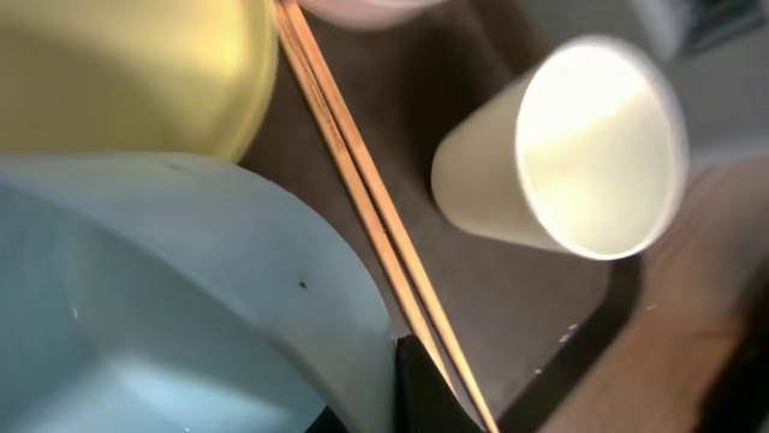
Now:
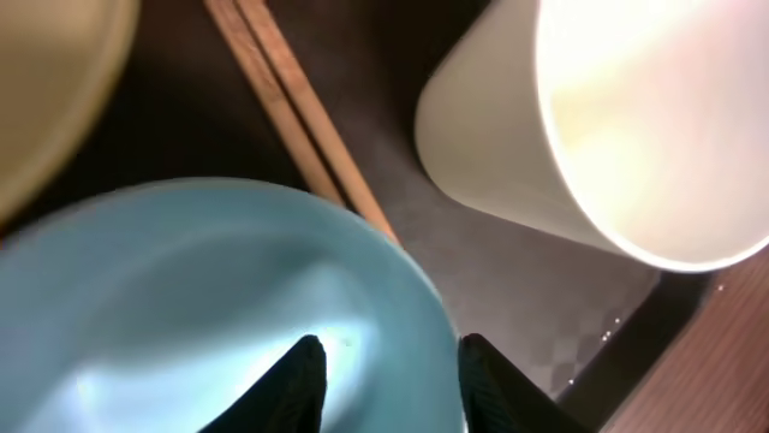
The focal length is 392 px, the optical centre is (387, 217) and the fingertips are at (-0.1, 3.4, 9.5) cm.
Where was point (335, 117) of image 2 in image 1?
[377, 163]
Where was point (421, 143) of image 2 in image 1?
[434, 185]
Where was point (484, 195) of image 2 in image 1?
[482, 219]
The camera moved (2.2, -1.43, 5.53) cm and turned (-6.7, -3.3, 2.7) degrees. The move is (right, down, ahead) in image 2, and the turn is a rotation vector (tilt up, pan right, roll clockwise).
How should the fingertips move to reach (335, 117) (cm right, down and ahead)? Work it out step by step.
Same point in image 1: (377, 163)
Lens distortion: small
Corrected for the turn = (377, 163) rotated by (6.7, 3.3, -2.7) degrees = (396, 115)
Disparity in x = 396 - 335 = 61 px
Pixels from centre = 396 - 387 = 9 px
Depth = (focal length * move right - pixels from centre * move ahead) / disparity = (392 * 2.2 - 9 * 5.53) / 61 = (862.4 - 49.77) / 61 = 812.63 / 61 = 13.3 cm
Right of the camera = (x - centre x) * depth / focal length = (335 - 387) * 13.3 / 392 = -1.8 cm
Down from the camera = (y - centre y) * depth / focal length = (117 - 217) * 13.3 / 392 = -3.4 cm
Offset = (right, down, depth) - fingertips = (-1.8, -3.4, 13.3) - (-0.1, 3.4, 9.5) = (-1.7, -6.8, 3.8) cm
Is that point where the fingertips would close? no
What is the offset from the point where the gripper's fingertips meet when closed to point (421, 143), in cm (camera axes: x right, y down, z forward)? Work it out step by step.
Same point in image 1: (434, 185)
Lens distortion: small
Corrected for the turn = (434, 185) rotated by (6.7, 3.3, -2.7) degrees = (455, 135)
Disparity in x = 455 - 421 = 34 px
Pixels from centre = 455 - 387 = 68 px
Depth = (focal length * move right - pixels from centre * move ahead) / disparity = (392 * 2.2 - 68 * 5.53) / 34 = (862.4 - 376.04) / 34 = 486.36 / 34 = 14.3 cm
Right of the camera = (x - centre x) * depth / focal length = (421 - 387) * 14.3 / 392 = 1.2 cm
Down from the camera = (y - centre y) * depth / focal length = (143 - 217) * 14.3 / 392 = -2.7 cm
Offset = (right, down, depth) - fingertips = (1.2, -2.7, 14.3) - (-0.1, 3.4, 9.5) = (1.3, -6.1, 4.8) cm
Is that point where the fingertips would close? no
